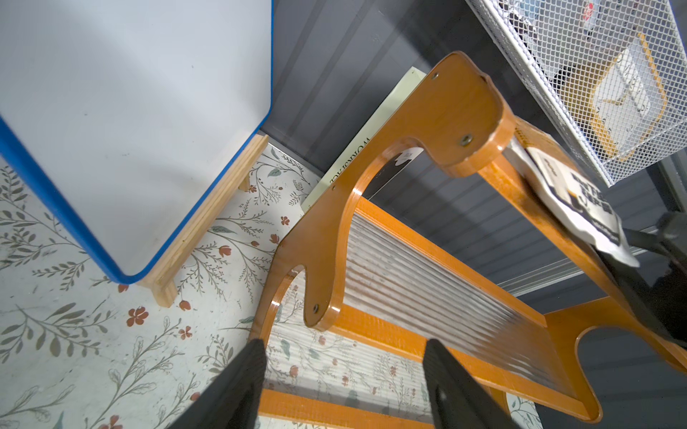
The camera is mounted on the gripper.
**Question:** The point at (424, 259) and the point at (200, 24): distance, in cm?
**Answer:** 30.6 centimetres

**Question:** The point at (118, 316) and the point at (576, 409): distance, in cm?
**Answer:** 58.3 centimetres

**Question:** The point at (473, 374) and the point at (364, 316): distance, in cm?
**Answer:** 14.1 centimetres

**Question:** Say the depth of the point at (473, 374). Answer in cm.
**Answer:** 23.8 centimetres

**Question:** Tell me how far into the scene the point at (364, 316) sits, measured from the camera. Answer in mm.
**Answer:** 194 millimetres

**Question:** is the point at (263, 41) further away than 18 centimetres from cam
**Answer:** yes

